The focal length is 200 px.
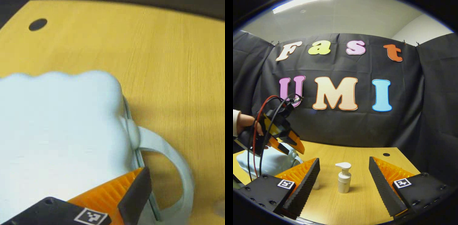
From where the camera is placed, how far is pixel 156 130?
34.7 centimetres

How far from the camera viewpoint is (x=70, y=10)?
52.2cm

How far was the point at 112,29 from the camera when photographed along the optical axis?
0.47 meters

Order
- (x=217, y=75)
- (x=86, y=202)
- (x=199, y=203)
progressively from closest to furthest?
(x=86, y=202)
(x=199, y=203)
(x=217, y=75)

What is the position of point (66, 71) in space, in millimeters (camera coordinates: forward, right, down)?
(417, -108, -95)

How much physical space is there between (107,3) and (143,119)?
434mm

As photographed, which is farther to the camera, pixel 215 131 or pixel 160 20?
pixel 160 20

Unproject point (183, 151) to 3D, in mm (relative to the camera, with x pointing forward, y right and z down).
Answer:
(324, 121, 81)

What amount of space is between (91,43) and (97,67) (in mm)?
87

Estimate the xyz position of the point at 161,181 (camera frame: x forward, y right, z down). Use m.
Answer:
(0.297, 0.070, 0.130)

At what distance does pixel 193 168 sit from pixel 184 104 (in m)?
0.15

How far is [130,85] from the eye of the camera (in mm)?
391

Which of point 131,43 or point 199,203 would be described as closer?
point 199,203

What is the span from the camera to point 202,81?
1.261ft

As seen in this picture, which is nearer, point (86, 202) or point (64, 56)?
point (86, 202)

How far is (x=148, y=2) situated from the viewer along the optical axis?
0.49 meters

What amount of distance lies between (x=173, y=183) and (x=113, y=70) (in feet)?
0.90

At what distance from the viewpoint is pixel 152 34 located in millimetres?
454

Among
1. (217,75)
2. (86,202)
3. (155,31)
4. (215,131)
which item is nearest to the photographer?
(86,202)

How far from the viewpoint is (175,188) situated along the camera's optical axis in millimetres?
289

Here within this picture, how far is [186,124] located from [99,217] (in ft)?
0.99

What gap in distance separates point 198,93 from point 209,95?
2.5 cm

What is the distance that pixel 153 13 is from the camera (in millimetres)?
493
